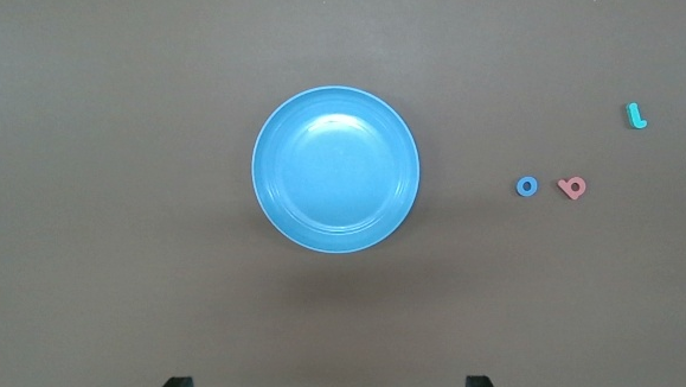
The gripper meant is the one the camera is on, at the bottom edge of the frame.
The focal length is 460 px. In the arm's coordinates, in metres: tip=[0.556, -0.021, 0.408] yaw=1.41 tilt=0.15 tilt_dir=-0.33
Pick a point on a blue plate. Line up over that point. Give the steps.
Blue plate: pixel (334, 162)
Spot straight below the gripper: (359, 185)
Error right in the picture ≈ -0.030 m
Error up in the picture ≈ 0.029 m
Picture right, in the arm's axes = (cos(yaw), sin(yaw)) = (cos(1.41), sin(1.41)) = (0.160, 0.987)
Picture up, in the arm's axes = (-sin(yaw), cos(yaw)) = (-0.987, 0.160)
Move = error right · picture right + error up · picture up = -0.030 · (0.160, 0.987) + 0.029 · (-0.987, 0.160) = (-0.033, -0.025) m
New position = tip + move = (0.556, -0.021) + (-0.033, -0.025) = (0.523, -0.046) m
Distance to move = √((-0.033)² + (-0.025)²) = 0.041 m
Lined up before the move (within 0.02 m)? 0.041 ≥ 0.02, so no
